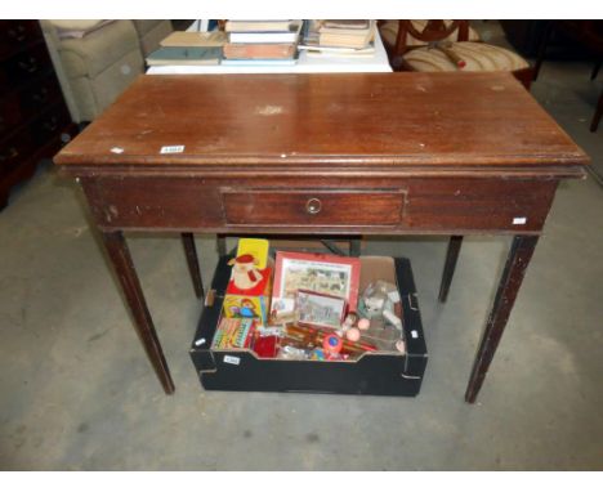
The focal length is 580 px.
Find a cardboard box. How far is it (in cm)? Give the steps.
Position in the image: (317, 372)
Edges: (193, 362), (423, 339)
Size in the image = √((423 − 193)² + (362 − 339)²) = 231 px
Actual size ≈ 52.0 cm
Distance from the camera = focal length × actual size / size in the image = 580 × 52.0 / 231 = 130.6 cm
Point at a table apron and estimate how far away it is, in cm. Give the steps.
Position in the image: (320, 202)
Edges: (88, 198), (548, 206)
Size in the image = √((548 − 88)² + (206 − 198)²) = 460 px
Actual size ≈ 78.1 cm
Distance from the camera = focal length × actual size / size in the image = 580 × 78.1 / 460 = 98.5 cm
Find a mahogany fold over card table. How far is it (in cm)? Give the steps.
Position in the image: (325, 169)
Edges: (58, 165), (584, 173)
Size in the image = √((584 − 58)² + (173 − 165)²) = 526 px
Actual size ≈ 89.8 cm
Distance from the camera = focal length × actual size / size in the image = 580 × 89.8 / 526 = 99.0 cm
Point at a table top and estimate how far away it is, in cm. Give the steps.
Position in the image: (326, 123)
Edges: (56, 157), (558, 126)
Size in the image = √((558 − 56)² + (157 − 126)²) = 503 px
Actual size ≈ 89.6 cm
Distance from the camera = focal length × actual size / size in the image = 580 × 89.6 / 503 = 103.3 cm
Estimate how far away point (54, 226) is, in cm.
200.8
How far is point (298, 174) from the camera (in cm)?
94.5
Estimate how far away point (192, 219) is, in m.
1.011
